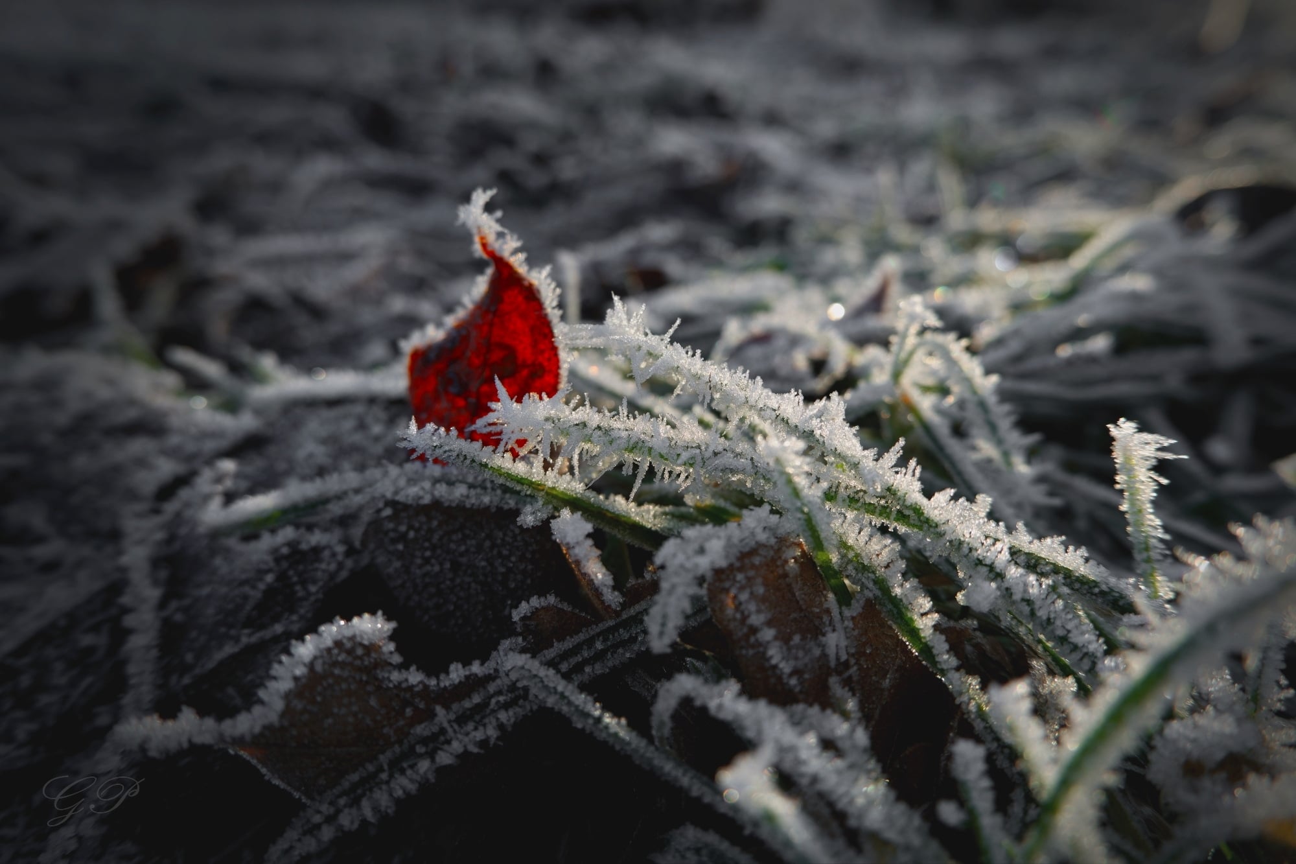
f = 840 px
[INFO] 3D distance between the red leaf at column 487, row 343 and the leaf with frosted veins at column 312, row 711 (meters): 0.047
